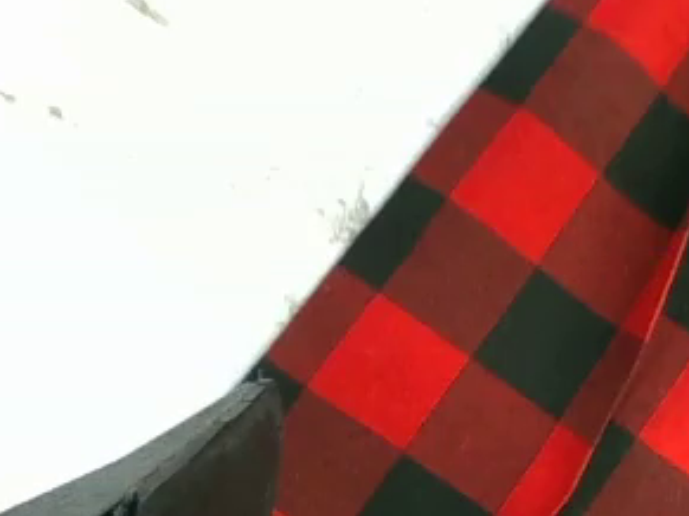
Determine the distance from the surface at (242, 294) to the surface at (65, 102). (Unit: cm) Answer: I get 9 cm.
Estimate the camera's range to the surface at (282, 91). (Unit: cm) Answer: Roughly 34 cm.
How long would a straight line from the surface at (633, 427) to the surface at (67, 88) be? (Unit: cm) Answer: Around 23 cm.
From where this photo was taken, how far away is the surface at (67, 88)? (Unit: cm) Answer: Close to 35 cm.
